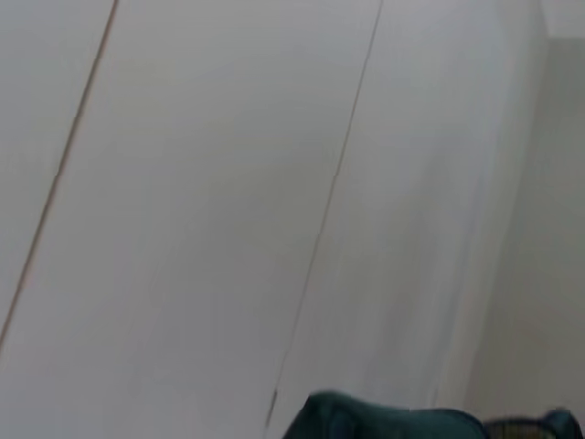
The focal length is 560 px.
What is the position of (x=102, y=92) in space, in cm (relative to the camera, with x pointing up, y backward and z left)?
(9.2, -39.9, 13.1)

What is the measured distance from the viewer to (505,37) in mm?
1245

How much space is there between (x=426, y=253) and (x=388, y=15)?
465 mm

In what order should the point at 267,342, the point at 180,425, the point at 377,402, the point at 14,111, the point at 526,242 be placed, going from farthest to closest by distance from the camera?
the point at 526,242 > the point at 377,402 > the point at 267,342 > the point at 180,425 > the point at 14,111

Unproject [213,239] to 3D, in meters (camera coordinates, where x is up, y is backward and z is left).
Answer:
(-0.016, -0.523, 0.069)

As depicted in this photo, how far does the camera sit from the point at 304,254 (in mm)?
668

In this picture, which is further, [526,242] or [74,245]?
[526,242]

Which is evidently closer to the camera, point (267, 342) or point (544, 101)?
point (267, 342)

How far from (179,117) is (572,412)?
56.08 inches

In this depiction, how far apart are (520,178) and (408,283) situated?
0.858 m

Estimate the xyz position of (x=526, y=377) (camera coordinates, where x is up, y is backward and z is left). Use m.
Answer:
(-0.424, -1.534, -0.655)

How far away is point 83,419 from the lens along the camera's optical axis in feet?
1.422

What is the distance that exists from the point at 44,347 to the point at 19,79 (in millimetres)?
183

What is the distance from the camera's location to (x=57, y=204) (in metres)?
0.384

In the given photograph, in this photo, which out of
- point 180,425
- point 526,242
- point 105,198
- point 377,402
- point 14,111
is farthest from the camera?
point 526,242

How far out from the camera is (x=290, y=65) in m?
0.581

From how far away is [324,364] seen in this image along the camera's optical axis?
76.5 centimetres

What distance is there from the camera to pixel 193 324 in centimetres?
52.0

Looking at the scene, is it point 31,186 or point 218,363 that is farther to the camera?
point 218,363

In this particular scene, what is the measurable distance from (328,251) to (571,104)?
1.282m

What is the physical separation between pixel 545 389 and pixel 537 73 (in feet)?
2.868

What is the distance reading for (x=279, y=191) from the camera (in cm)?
60.1

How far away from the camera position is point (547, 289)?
1.565m
